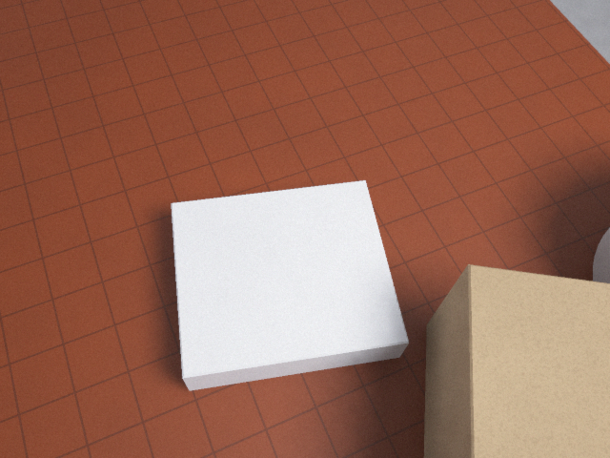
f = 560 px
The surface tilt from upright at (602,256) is 5°.
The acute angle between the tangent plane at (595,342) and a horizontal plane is 0°.
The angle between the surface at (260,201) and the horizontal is 0°.
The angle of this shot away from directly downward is 30°.
